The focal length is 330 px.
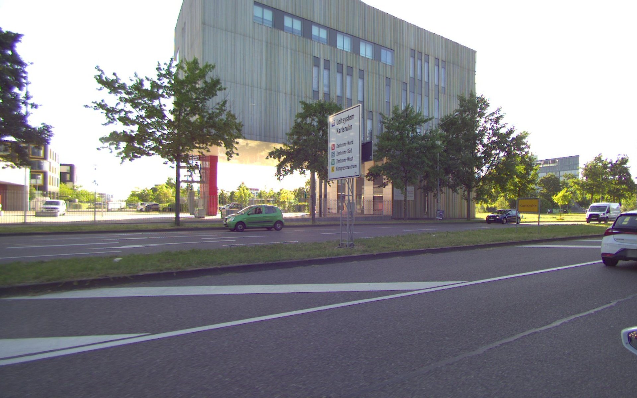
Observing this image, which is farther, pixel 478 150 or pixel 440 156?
pixel 478 150

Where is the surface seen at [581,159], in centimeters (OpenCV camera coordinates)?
(4166, -655, 5230)

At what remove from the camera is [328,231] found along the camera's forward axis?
16.3 meters

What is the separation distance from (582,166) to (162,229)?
61.1 meters

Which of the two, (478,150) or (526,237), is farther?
(478,150)

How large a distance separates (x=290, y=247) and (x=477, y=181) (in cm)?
3551

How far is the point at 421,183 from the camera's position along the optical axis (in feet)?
118

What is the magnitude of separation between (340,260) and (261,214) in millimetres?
11828

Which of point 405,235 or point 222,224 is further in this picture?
point 222,224

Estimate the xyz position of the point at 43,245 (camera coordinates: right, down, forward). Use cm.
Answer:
(-883, 134, 1040)

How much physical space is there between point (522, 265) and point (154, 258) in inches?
326

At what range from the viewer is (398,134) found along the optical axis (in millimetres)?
29701

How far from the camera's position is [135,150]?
21.6m

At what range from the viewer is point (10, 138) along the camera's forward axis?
17.0 meters

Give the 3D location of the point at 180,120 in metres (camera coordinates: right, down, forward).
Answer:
(-8.10, -4.51, 18.87)

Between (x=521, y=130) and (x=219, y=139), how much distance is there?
30968mm

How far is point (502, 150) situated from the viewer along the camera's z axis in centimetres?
3399

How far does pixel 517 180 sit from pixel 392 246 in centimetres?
3832

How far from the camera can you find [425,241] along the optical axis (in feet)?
34.2

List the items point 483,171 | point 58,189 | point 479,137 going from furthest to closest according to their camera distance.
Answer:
point 483,171 > point 479,137 > point 58,189

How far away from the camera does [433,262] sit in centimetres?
790

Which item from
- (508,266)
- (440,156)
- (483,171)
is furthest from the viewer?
(483,171)

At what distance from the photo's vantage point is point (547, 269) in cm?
730
